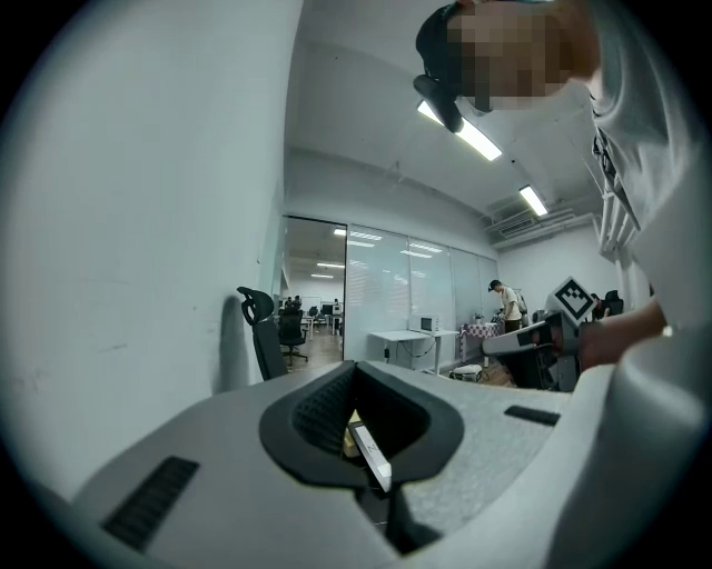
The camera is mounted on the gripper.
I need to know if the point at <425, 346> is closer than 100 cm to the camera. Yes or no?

No.

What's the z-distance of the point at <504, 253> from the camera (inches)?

The depth is 151.5 in.

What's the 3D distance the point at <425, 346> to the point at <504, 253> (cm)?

Straight line: 378.9 cm.

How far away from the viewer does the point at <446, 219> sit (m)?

3.262 m from the camera.

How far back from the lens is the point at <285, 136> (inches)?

About 69.9 in from the camera.

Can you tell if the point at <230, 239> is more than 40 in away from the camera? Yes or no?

No.

